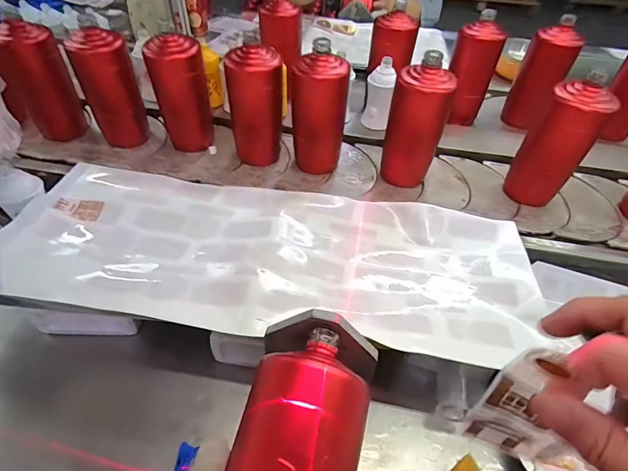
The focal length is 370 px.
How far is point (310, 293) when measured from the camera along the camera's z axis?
0.403 m

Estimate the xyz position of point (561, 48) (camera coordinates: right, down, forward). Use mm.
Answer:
(449, -339, 668)

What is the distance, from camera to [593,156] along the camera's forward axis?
26.57 inches

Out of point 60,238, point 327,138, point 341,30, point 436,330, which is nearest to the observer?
point 436,330

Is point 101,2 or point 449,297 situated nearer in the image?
point 449,297

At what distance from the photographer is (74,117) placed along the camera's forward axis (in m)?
0.645

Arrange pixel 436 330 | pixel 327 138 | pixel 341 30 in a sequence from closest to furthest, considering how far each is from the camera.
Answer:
pixel 436 330 → pixel 327 138 → pixel 341 30

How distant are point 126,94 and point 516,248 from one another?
61.6cm

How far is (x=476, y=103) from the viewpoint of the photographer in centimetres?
72.8

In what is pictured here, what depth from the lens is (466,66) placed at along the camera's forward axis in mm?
685

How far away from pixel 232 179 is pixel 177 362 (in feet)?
0.964

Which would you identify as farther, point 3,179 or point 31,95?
point 31,95

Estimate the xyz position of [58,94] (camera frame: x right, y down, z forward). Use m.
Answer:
(-0.421, -0.233, 0.609)

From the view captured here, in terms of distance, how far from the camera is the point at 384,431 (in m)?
0.357

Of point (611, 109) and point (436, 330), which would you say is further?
point (611, 109)

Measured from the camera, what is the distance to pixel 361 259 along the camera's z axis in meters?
0.438

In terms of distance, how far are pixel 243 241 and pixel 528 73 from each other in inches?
25.72

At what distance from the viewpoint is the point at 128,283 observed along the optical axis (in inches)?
16.05

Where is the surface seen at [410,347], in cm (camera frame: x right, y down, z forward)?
(9.4, 10.8, 35.9)

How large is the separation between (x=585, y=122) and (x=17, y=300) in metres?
0.695

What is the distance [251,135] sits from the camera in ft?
1.946

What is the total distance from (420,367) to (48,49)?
700mm

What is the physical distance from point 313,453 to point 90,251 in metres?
0.375
